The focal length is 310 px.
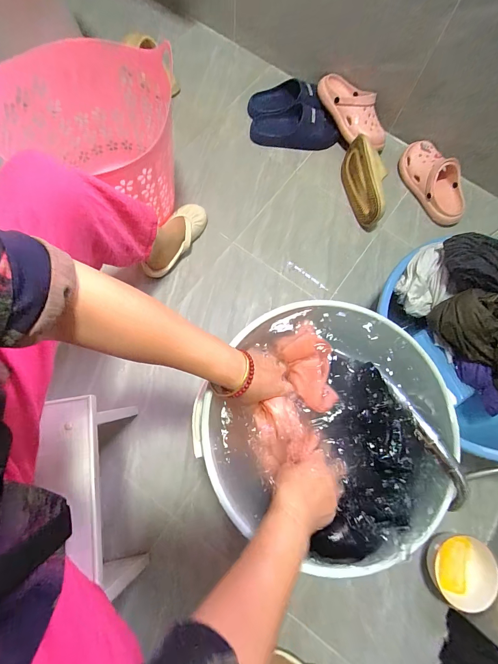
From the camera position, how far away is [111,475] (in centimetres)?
71.7

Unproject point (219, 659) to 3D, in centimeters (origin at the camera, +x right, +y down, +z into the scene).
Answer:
(-2.0, 22.3, 21.4)

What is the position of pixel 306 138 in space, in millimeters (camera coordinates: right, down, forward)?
(181, -613, 992)

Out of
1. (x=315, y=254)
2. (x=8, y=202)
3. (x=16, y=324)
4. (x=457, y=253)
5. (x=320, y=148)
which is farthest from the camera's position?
(x=320, y=148)

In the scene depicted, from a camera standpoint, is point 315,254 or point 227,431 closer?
point 227,431

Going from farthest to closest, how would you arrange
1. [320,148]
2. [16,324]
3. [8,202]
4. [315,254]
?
[320,148] → [315,254] → [8,202] → [16,324]

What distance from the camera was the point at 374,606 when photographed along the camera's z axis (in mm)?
655

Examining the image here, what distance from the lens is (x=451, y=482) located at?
0.401 m

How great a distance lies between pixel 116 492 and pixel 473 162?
1.338m

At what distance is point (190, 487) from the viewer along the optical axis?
70.1 centimetres

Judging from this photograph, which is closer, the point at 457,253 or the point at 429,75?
the point at 457,253

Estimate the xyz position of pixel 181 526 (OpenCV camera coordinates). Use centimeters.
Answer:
(-14.4, 41.6, 67.2)

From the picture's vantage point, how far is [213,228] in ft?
2.954

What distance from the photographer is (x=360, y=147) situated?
0.890 m

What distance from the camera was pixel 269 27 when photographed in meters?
1.131

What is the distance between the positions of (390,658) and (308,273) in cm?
85.8

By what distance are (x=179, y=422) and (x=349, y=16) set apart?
49.37 inches

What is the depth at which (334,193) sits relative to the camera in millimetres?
958

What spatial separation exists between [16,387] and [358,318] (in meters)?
0.462

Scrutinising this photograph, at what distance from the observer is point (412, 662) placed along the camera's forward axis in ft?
2.058

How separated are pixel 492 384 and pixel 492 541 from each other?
0.371 meters

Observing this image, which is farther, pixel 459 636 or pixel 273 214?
pixel 273 214

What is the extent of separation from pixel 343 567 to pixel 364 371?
240 millimetres
